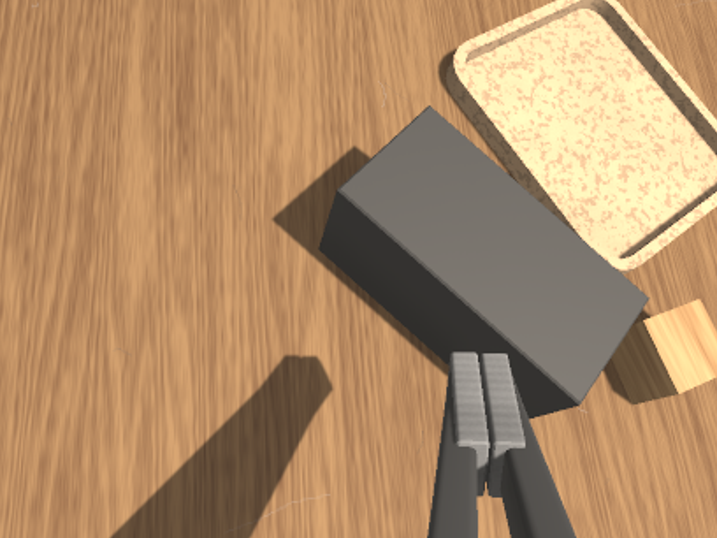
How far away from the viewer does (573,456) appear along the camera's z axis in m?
0.251

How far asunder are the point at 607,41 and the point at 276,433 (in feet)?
0.896

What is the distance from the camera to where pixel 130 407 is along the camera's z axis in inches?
9.03

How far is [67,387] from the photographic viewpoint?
228 mm

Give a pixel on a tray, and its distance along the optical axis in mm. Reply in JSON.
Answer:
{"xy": [596, 125], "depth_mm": 310}

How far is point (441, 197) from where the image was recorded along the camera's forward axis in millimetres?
216

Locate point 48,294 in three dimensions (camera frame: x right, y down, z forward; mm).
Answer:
(-113, 9, 238)

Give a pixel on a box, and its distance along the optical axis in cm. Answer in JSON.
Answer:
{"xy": [478, 264], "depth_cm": 20.9}

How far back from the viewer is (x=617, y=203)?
29.5 centimetres

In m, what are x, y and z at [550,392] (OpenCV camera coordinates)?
(0.067, 0.043, 0.207)

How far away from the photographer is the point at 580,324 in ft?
0.683

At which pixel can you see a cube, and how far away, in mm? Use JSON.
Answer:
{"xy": [670, 354], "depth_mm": 239}

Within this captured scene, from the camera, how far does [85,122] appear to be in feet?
0.866

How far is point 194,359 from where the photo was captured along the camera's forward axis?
23.9 centimetres
